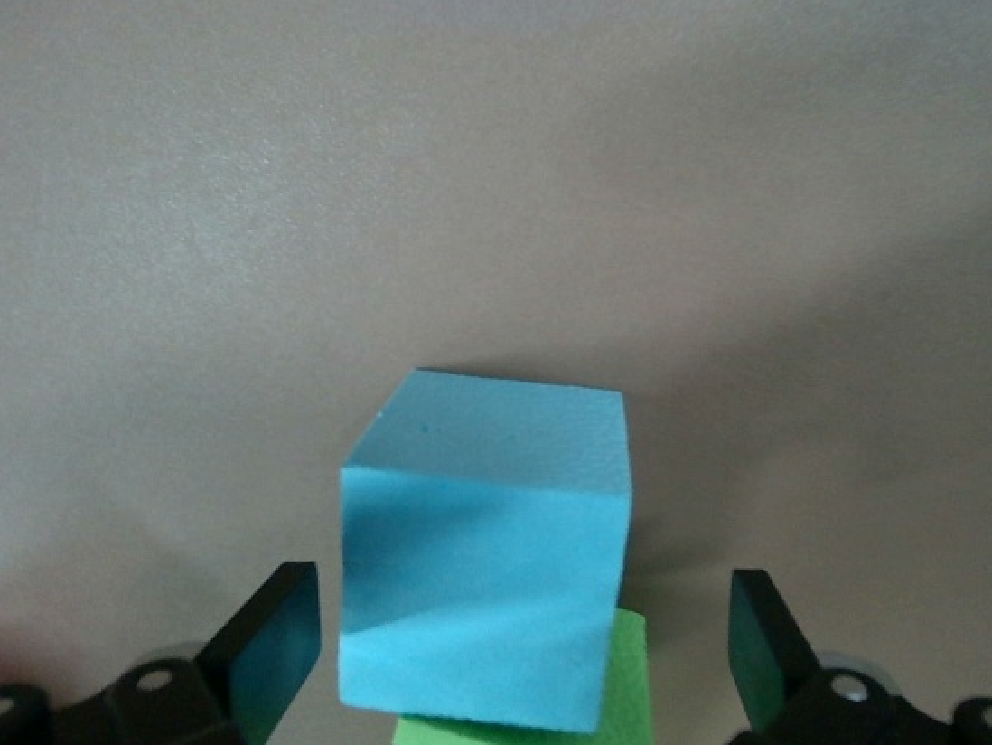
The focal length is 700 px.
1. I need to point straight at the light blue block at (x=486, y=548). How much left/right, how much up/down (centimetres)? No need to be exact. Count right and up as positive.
[-1, 2]
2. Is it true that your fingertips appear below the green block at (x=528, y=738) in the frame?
no
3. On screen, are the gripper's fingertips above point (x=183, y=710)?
yes
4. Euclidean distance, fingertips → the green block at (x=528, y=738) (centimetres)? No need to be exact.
3
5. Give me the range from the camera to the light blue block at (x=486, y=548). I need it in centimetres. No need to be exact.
14
